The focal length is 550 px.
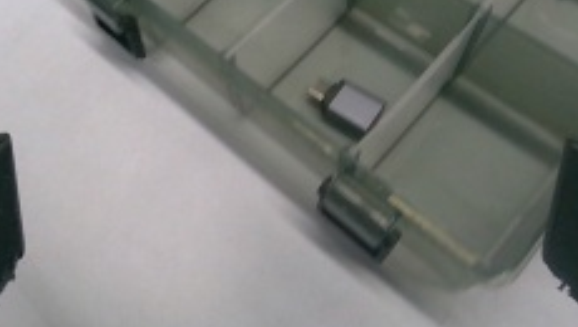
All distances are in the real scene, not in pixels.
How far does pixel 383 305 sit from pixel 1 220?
13.0 cm

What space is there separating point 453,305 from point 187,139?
0.107 m

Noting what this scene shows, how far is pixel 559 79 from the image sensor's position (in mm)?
170

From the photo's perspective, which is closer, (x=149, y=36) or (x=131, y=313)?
(x=131, y=313)

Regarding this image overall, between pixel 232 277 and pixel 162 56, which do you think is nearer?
pixel 232 277

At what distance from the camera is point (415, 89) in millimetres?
161

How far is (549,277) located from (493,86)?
6.5 cm

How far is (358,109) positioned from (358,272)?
2.21 inches

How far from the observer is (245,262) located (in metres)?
0.188

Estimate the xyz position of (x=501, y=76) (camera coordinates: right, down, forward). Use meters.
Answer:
(0.070, -0.029, 0.190)

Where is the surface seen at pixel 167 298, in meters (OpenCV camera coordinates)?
(-0.042, 0.046, 0.185)

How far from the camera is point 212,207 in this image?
0.639ft

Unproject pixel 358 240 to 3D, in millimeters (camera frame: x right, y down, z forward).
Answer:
(21, 24, 178)

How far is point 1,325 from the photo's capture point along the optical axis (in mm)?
183

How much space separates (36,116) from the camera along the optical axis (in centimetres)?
21.0

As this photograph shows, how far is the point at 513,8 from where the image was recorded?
0.212 meters

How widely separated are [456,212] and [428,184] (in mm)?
13

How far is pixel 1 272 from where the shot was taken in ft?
0.268

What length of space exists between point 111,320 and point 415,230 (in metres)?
0.105

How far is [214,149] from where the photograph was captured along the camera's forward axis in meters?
0.202

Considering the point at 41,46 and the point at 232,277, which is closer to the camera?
the point at 232,277
